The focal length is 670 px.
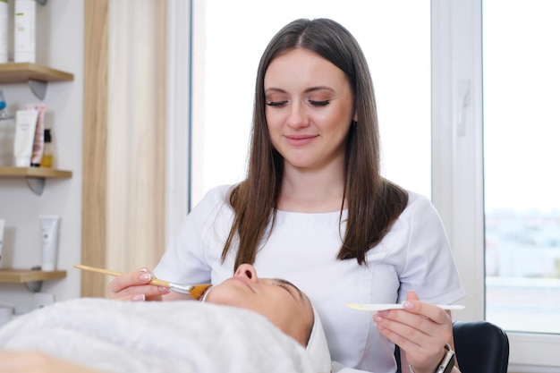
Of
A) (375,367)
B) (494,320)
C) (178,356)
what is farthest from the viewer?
(494,320)

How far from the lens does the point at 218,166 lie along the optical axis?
2.37 meters

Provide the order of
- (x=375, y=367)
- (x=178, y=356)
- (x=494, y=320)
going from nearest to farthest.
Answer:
1. (x=178, y=356)
2. (x=375, y=367)
3. (x=494, y=320)

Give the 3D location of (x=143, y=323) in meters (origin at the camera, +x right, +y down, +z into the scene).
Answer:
(-0.17, 0.17, 0.82)

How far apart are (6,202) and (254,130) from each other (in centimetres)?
112

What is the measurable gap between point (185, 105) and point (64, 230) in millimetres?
586

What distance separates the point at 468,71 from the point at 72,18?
131 cm

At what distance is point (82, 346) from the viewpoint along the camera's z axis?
77cm

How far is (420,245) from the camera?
1504 mm

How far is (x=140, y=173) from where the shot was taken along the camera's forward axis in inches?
89.3

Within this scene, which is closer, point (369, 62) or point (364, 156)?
point (364, 156)

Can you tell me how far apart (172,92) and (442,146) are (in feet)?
3.05

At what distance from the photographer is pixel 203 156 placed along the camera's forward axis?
2.39 m

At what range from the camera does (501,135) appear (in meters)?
2.09

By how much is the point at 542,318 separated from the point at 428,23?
0.99 m

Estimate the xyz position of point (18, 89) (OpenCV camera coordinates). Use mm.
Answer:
(-895, -330, 2303)

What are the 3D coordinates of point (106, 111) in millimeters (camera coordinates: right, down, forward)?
(-566, -244, 2189)

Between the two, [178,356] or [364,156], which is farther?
[364,156]

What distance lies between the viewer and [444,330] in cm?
122

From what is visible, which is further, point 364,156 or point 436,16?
point 436,16

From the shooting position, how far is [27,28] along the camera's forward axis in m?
2.15

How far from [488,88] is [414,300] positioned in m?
1.14

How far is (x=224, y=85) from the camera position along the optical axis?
7.79ft
